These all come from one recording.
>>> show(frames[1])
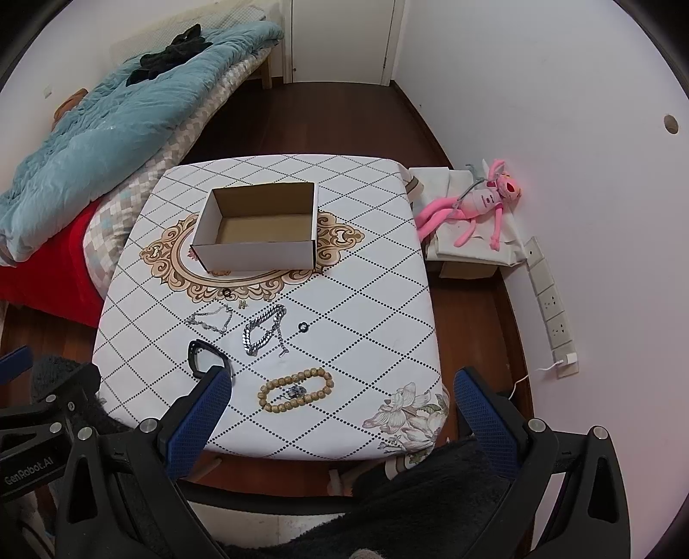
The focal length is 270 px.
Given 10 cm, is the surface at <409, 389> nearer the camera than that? No.
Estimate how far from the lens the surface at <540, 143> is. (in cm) Estimated at 54.3 cm.
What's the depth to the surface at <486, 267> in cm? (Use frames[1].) Estimated at 79.8 cm.
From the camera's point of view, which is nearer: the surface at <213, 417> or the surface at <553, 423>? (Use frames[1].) That's the surface at <213, 417>.
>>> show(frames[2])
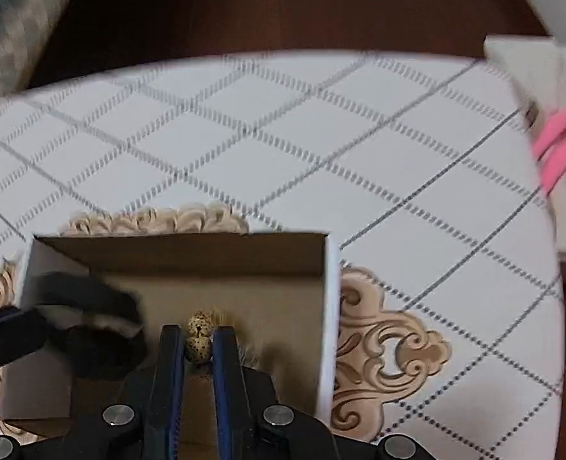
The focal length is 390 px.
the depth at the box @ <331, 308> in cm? I'd say 17.2 cm.
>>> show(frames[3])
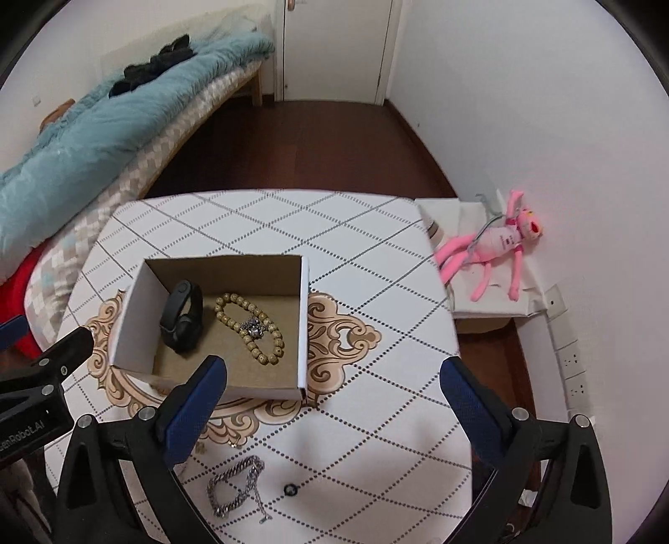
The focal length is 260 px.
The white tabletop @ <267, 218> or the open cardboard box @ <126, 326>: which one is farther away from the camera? It's the white tabletop.
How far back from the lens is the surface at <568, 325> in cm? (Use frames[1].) 53.2 cm from the camera.
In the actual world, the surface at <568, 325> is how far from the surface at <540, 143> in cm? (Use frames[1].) The distance is about 54.4 cm.
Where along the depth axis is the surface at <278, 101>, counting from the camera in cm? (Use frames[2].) Its depth is about 30.0 cm.
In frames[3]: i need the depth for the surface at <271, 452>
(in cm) Roughly 19.6 cm.
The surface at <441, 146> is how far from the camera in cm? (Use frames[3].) That's 109.1 cm.
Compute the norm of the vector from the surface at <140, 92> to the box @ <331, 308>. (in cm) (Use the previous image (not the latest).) ~26.1 cm
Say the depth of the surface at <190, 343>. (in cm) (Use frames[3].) Estimated at 23.2 cm.
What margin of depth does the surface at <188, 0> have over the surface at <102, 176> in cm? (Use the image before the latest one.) Roughly 72.5 cm.
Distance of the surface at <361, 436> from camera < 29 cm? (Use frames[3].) Yes.
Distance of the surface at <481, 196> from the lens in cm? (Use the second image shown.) Maybe 25.7 cm.
